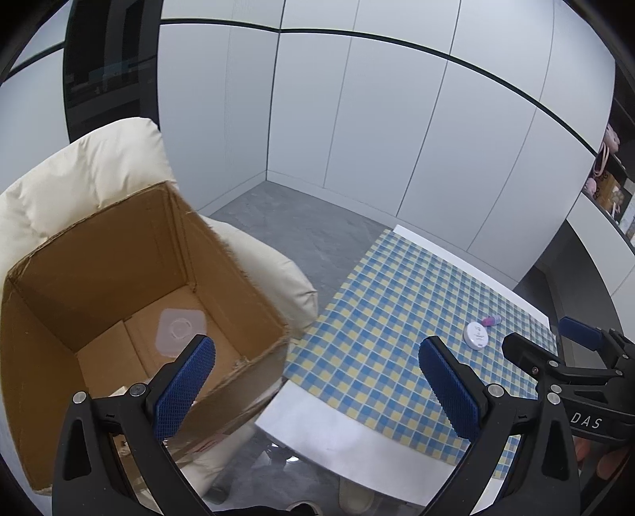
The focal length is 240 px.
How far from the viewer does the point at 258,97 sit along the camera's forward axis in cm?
109.3

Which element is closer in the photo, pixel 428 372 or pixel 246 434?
pixel 428 372

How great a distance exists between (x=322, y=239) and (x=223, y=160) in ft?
2.266

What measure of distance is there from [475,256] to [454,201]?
1.218 feet

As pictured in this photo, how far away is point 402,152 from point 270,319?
1191 millimetres

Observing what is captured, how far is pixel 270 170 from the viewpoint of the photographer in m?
1.549

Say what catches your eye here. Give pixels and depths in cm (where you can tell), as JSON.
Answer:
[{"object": "cream armchair", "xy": [91, 169]}, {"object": "cardboard box", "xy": [222, 254], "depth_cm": 22.8}, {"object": "clear plastic lid", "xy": [180, 329]}]

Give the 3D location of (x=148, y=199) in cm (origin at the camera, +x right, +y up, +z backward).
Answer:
(-23.0, 9.4, -26.7)

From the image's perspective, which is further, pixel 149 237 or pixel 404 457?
pixel 149 237

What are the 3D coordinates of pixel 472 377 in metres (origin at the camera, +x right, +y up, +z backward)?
(0.059, -0.041, -0.070)

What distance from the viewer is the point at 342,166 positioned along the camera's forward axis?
1.297 meters

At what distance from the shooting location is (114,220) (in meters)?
0.239

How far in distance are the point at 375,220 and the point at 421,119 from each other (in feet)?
2.192

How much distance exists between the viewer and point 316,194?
149.8 cm

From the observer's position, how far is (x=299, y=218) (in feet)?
4.396

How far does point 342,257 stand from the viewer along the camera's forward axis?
3.857ft

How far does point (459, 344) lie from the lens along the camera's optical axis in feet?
1.225

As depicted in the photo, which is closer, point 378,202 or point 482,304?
point 482,304
